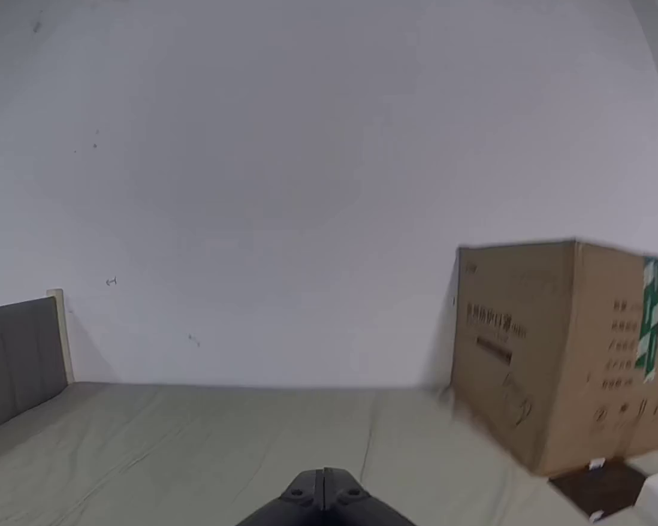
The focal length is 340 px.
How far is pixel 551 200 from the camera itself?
1130mm

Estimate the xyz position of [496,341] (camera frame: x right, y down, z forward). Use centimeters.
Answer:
(45.5, 19.6, 83.2)

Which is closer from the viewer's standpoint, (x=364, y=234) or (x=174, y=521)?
(x=174, y=521)

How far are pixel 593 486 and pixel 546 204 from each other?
993 millimetres

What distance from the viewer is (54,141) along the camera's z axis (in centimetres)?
110.4

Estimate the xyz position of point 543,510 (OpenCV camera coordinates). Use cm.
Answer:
(40.3, 42.2, 42.0)

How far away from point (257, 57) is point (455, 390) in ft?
4.577

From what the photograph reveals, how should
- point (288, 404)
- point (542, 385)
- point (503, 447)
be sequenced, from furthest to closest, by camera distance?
point (288, 404) → point (503, 447) → point (542, 385)

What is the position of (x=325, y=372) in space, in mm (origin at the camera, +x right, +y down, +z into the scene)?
(-13, 377, 1129)

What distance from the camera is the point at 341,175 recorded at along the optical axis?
113.8 centimetres

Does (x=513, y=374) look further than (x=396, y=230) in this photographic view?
No

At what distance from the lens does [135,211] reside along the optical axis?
111.7cm

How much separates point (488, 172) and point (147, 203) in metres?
1.220

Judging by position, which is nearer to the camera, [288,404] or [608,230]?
[288,404]

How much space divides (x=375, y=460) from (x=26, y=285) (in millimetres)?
1530

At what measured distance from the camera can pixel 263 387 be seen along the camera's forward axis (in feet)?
3.590

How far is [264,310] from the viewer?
1128 millimetres

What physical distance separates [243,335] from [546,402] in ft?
3.062

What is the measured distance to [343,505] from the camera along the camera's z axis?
70 millimetres

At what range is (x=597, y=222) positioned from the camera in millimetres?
1121

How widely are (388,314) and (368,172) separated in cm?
48.8

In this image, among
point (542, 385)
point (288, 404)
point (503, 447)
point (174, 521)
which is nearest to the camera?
point (174, 521)

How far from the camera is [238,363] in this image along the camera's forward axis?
44.09 inches
